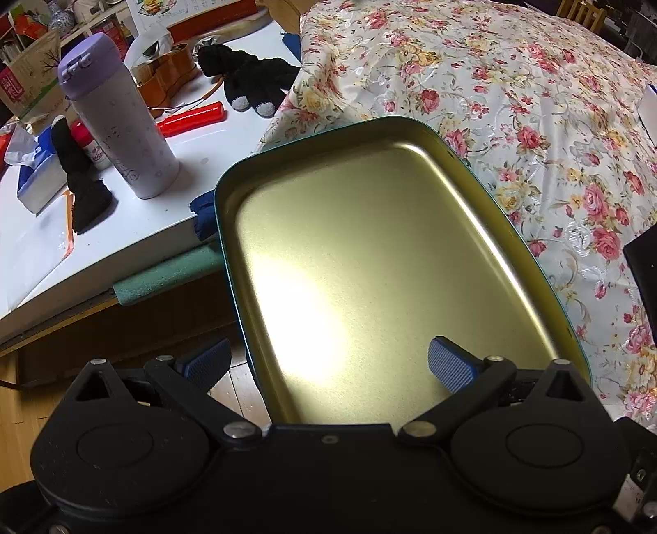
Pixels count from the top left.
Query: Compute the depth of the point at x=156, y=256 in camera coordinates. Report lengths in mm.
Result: 287 mm.
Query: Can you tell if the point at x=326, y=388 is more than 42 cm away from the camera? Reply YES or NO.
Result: NO.
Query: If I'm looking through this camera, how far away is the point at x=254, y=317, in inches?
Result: 8.2 in.
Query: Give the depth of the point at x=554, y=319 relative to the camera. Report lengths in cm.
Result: 17.4 cm.
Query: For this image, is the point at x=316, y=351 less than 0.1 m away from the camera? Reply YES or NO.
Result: NO.
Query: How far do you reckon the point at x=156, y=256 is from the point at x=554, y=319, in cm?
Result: 36.4 cm.
